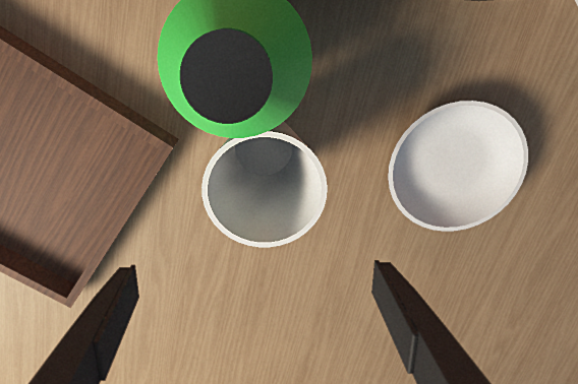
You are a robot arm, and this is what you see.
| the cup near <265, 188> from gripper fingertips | 17 centimeters |
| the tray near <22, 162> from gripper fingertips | 25 centimeters |
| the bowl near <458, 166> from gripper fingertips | 24 centimeters |
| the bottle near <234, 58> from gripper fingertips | 7 centimeters |
